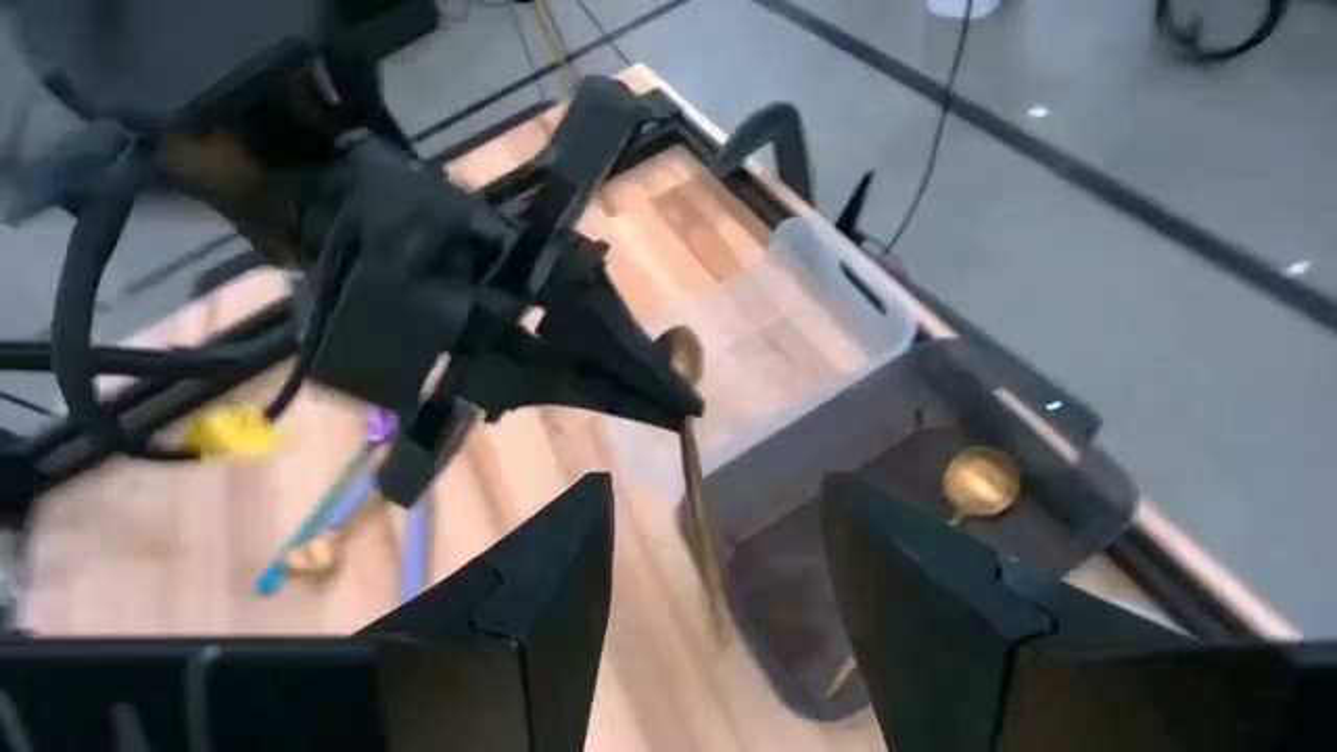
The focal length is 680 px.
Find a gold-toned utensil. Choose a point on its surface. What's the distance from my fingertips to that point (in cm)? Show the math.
Where the fingertips would meet: pixel (726, 495), depth ≈ 10.9 cm
Gold-toned utensil: pixel (982, 479), depth ≈ 40.2 cm
Forward = object depth − fingertip depth = 40.2 − 10.9 = 29.3 cm
Right of the fingertips ≈ 18.2 cm
Down from the fingertips ≈ 4.1 cm
Total distance = √(forward² + right² + down²) = √(29.3² + 18.2² + 4.1²) = 34.7 cm
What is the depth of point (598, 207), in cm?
68.7
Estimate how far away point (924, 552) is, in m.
0.076
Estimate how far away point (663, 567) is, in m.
0.448
